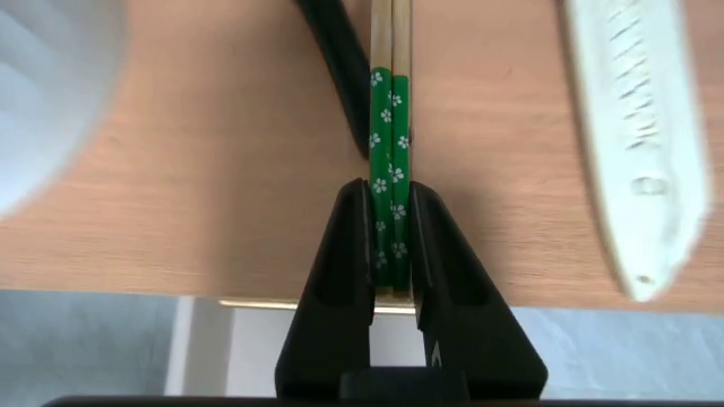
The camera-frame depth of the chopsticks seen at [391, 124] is 13.6 centimetres.
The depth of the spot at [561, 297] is 12.4 centimetres.
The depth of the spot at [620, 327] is 82.8 centimetres.
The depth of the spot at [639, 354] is 82.2 centimetres.
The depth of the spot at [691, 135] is 13.1 centimetres.
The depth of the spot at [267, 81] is 14.6 centimetres.
